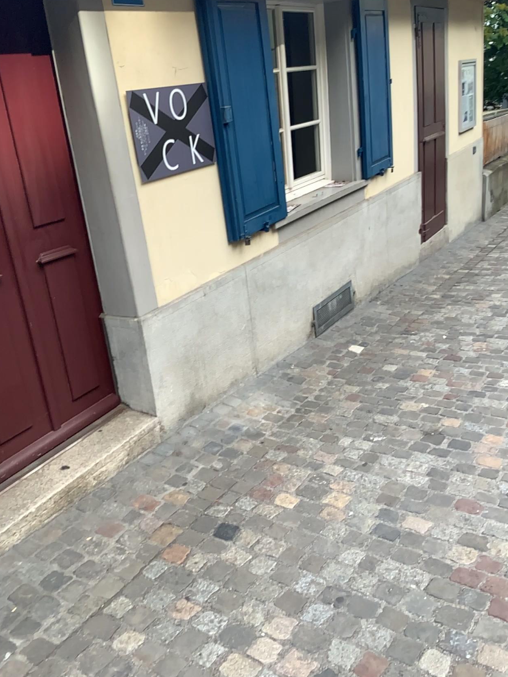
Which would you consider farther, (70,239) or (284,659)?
(70,239)

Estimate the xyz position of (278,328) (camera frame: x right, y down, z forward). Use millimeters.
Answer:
(154, -63, 4157)

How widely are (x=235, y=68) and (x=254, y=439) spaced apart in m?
1.93

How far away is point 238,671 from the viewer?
1.86 meters

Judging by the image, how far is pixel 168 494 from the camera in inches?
109

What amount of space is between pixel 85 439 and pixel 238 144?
174 centimetres

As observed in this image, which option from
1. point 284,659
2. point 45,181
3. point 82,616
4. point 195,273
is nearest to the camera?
point 284,659

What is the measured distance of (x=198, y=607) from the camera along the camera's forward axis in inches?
84.0

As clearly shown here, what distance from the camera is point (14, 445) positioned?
276 cm

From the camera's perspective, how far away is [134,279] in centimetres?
296

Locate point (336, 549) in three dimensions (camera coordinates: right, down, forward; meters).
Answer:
(0.30, 0.76, 2.37)

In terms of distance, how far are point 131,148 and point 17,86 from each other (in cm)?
52

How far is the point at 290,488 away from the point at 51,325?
1.25 metres

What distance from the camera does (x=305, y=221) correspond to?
175 inches

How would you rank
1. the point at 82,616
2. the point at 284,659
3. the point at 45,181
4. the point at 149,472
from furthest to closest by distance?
1. the point at 149,472
2. the point at 45,181
3. the point at 82,616
4. the point at 284,659

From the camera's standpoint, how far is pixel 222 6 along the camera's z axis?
3.28 metres

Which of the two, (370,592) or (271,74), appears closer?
(370,592)

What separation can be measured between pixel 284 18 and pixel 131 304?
93.9 inches

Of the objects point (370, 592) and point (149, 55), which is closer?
point (370, 592)

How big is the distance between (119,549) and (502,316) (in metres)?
3.53

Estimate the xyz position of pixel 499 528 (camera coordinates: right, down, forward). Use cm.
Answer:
(91, 70, 243)

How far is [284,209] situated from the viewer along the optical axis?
4146 mm

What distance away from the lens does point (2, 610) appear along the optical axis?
215 centimetres
